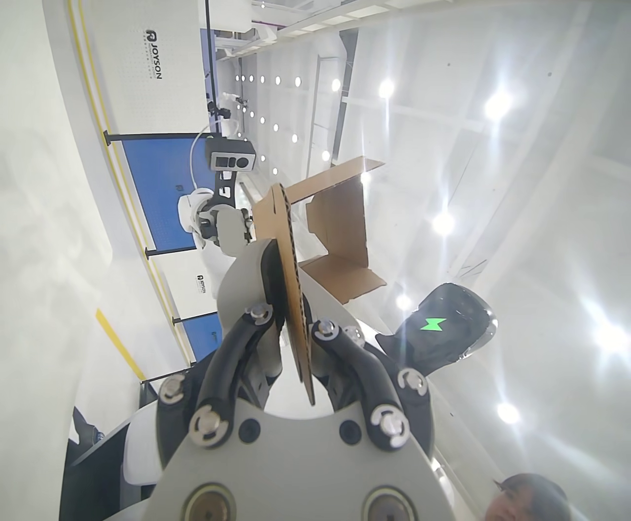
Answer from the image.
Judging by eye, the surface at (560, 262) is 2.67 m from the camera.
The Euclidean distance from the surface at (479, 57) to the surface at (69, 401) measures 4.72 m.
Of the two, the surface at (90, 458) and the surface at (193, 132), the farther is the surface at (193, 132).
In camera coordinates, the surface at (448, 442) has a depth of 4.15 m.
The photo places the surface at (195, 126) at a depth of 2.50 m.
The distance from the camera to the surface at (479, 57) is 2.84 m.
